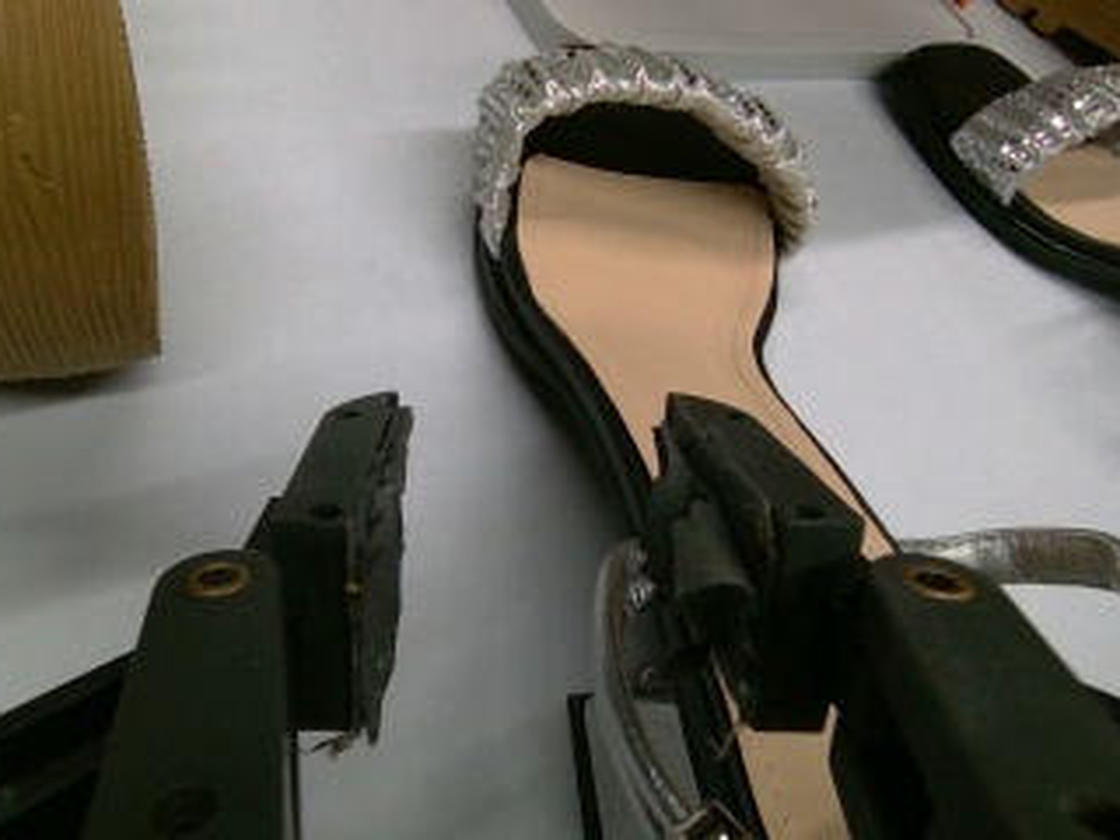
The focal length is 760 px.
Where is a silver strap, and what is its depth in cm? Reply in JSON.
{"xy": [610, 75], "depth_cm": 17.0}
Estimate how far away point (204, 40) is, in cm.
20.6
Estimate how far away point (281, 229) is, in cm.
18.3
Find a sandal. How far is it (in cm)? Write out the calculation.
Location: (1055, 148)
Edge pixels: (1035, 261), (1066, 71)
Size in pixels = √((1066 − 1035)² + (261 − 71)²) = 193 px
Physical size ≈ 6.9 cm
Depth = focal length × physical size / size in pixels = 760 × 6.9 / 193 = 27.2 cm
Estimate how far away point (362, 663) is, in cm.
7.7
